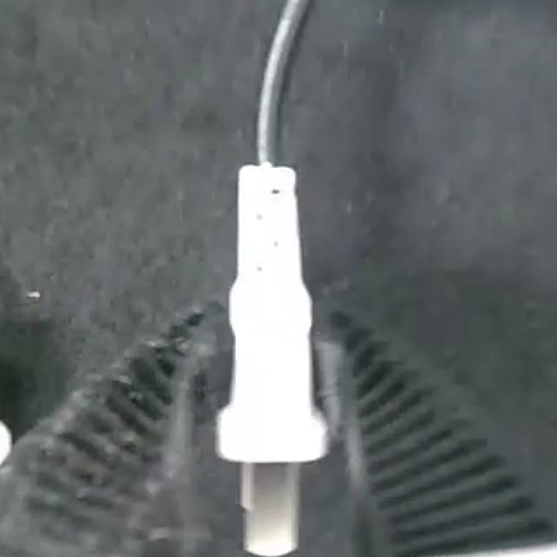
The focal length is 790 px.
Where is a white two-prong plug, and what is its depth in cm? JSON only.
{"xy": [271, 425], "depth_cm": 11.0}
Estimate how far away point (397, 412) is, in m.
0.098
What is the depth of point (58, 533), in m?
0.080
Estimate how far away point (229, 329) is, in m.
0.116
